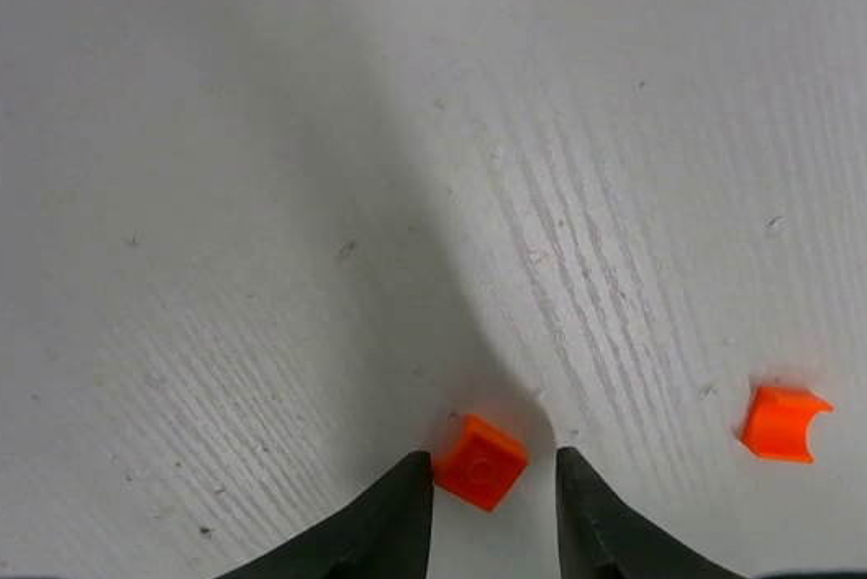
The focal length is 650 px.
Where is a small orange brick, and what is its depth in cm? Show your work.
Position in the image: (485, 463)
Endpoints: (458, 496), (503, 433)
Size in pixels = √((503 - 458)² + (496 - 433)²) = 77 px
Actual size ≈ 1.7 cm
Depth = focal length × actual size / size in pixels = 650 × 1.7 / 77 = 14.4 cm
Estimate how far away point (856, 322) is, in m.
0.159
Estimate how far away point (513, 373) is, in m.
0.147
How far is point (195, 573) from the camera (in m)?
0.151
